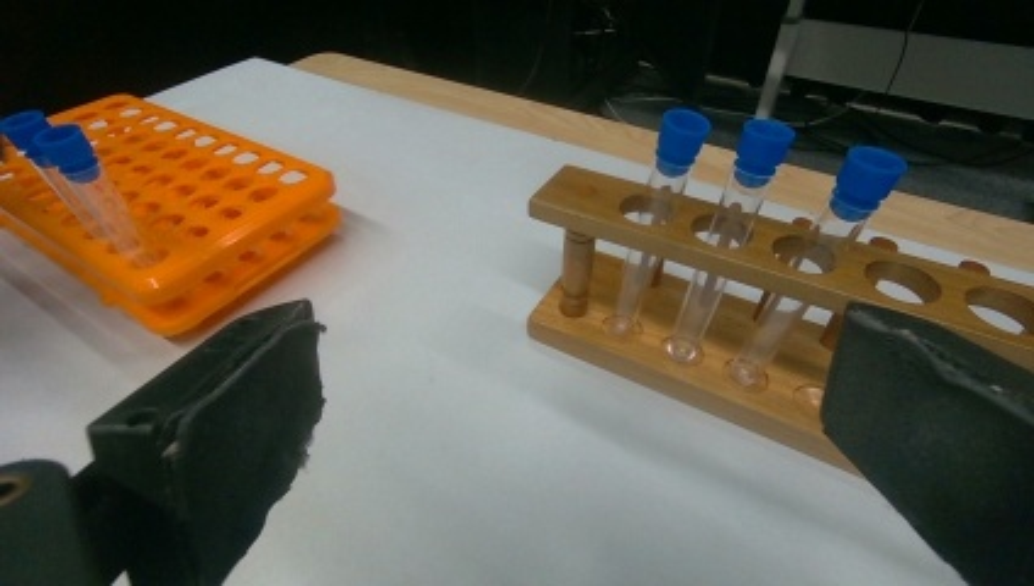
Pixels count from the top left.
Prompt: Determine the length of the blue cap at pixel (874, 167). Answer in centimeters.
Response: Probably 2.2 centimeters.

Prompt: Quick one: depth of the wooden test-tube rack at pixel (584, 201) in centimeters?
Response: Approximately 21.7 centimeters.

